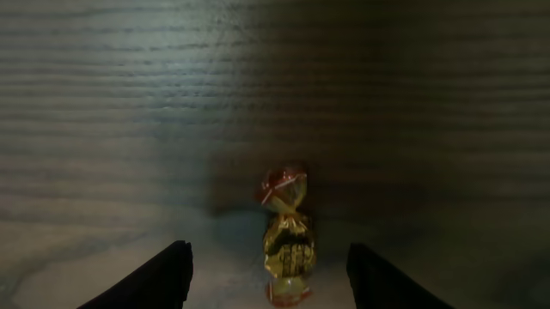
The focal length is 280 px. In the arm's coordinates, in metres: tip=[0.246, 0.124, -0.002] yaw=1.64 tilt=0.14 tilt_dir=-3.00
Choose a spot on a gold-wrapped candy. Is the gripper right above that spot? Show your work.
Gold-wrapped candy: at (289, 241)
Going straight down, the gripper lands at: (274, 243)
Offset right in the picture: about 0.005 m
Offset up in the picture: about 0.001 m
Picture right, in the arm's axes = (cos(yaw), sin(yaw)) = (cos(1.64), sin(1.64)) = (-0.069, 0.998)
Picture up, in the arm's axes = (-sin(yaw), cos(yaw)) = (-0.998, -0.069)
Move = offset right * picture right + offset up * picture up = 0.005 * (-0.069, 0.998) + 0.001 * (-0.998, -0.069) = (-0.001, 0.005) m
Goal = tip + move = (0.246, 0.124) + (-0.001, 0.005) = (0.245, 0.129) m
Distance to move = sqrt((-0.001)^2 + 0.005^2) = 0.005 m
Lined up (within 0.02 m)? 0.005 < 0.02, so yes
